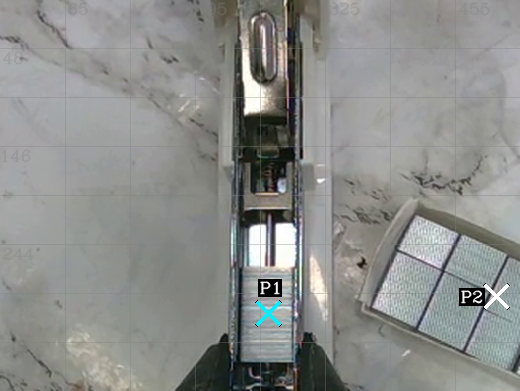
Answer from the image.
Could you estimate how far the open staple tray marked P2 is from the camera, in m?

About 0.154 meters

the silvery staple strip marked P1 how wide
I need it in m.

About 0.012 meters

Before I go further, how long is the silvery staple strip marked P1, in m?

About 0.021 meters

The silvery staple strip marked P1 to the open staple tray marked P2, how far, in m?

About 0.058 meters

